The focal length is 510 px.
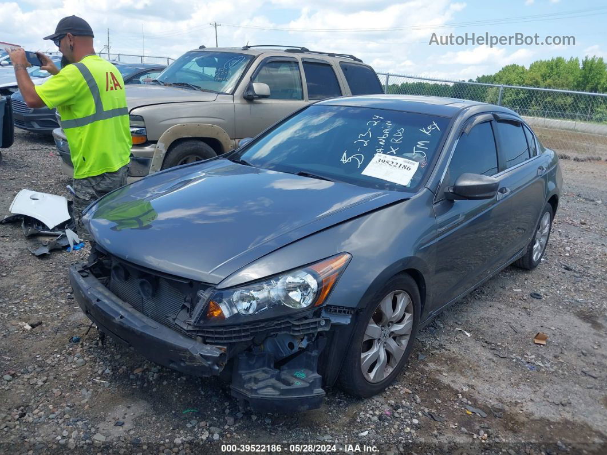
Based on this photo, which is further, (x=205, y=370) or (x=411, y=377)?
(x=411, y=377)

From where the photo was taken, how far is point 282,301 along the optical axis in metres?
2.40

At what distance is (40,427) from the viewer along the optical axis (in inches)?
102

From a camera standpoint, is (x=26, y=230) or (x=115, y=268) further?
(x=26, y=230)

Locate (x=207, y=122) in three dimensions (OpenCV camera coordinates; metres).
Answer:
(-1.12, -1.22, 5.99)

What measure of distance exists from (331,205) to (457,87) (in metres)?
12.6

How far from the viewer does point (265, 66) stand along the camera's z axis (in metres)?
6.63

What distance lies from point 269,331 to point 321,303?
0.92 ft

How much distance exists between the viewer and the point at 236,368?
2.47 metres

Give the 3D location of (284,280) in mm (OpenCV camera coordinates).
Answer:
(-88, 249, 2432)

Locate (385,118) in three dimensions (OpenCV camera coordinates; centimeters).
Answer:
(60, -80, 380)

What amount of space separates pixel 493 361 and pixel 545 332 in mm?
781

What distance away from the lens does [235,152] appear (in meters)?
4.20

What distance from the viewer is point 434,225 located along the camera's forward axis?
3.17 m

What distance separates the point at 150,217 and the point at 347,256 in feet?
3.76

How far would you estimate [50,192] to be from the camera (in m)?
6.70

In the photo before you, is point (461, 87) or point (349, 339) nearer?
point (349, 339)

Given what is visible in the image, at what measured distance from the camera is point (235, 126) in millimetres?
6324

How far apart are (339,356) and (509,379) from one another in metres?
1.44

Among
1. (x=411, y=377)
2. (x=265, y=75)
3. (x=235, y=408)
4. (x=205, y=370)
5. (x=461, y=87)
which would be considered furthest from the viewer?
(x=461, y=87)

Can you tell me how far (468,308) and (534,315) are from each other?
0.56 meters

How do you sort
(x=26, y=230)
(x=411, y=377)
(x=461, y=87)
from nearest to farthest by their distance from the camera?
(x=411, y=377), (x=26, y=230), (x=461, y=87)

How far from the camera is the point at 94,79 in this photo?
12.6 feet
